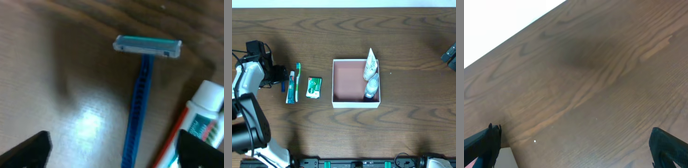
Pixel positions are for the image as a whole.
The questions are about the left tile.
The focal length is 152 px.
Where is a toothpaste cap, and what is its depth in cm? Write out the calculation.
Location: (208, 95)
Edges: (204, 108), (215, 83)
Size in the image = √((215 - 204)² + (108 - 83)²) = 27 px
Actual size ≈ 1.9 cm
Distance = focal length × actual size / size in the image = 152 × 1.9 / 27 = 10.7 cm
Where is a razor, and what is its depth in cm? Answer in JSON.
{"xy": [143, 93], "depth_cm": 12.2}
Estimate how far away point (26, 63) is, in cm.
11.8
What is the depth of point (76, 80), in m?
0.121
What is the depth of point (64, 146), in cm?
13.6
